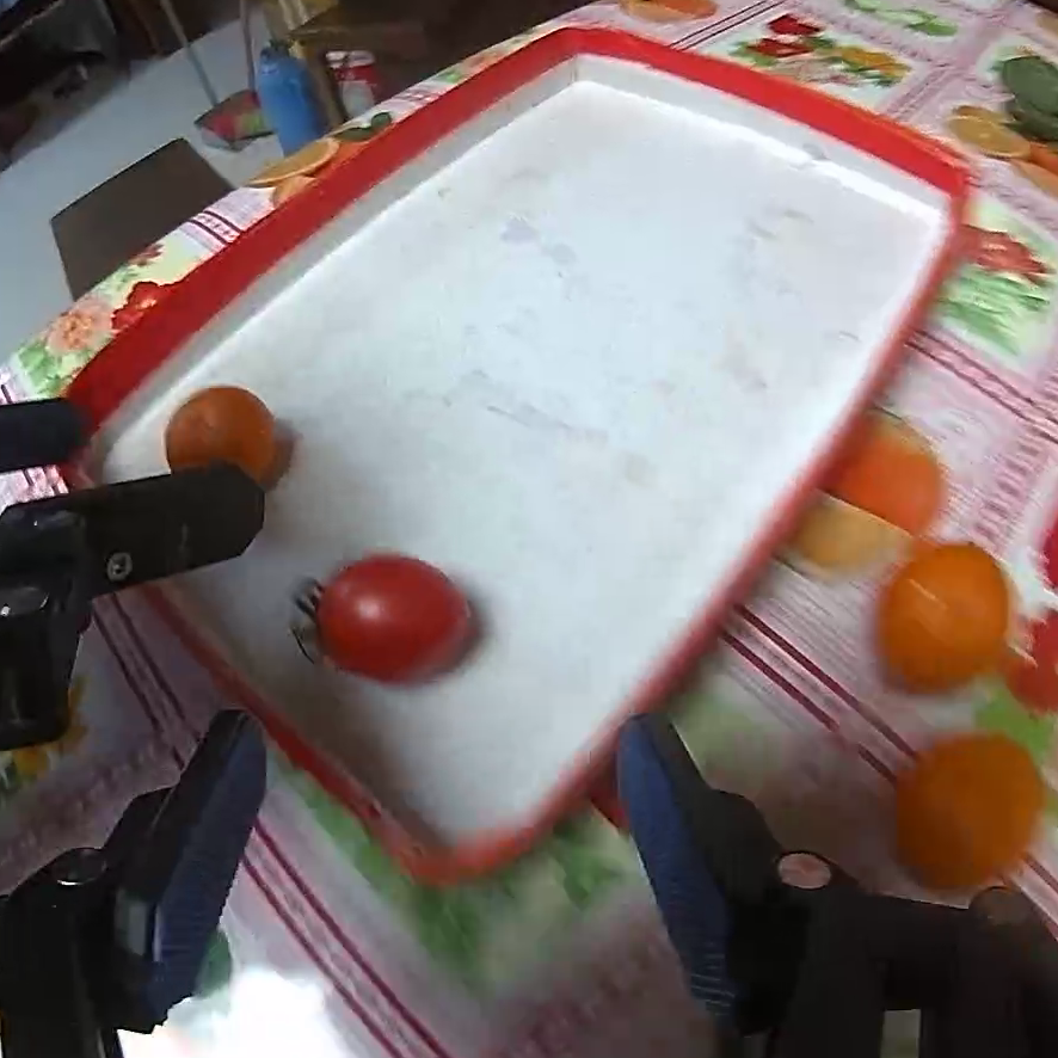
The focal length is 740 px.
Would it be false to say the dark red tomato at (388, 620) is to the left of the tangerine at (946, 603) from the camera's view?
no
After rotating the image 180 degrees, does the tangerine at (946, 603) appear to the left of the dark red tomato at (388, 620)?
yes
